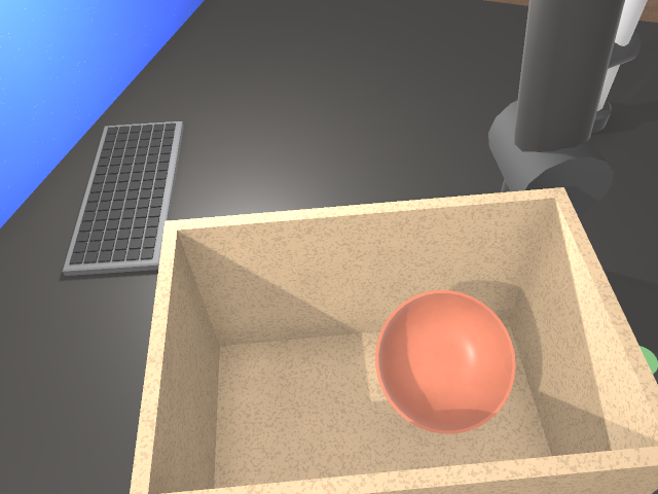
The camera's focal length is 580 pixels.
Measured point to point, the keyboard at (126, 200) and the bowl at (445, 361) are 523 millimeters apart.
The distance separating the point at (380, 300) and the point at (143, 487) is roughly 337 millimeters.
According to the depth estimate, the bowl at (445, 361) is 596 millimeters from the camera.
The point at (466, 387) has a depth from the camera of 587 millimeters.
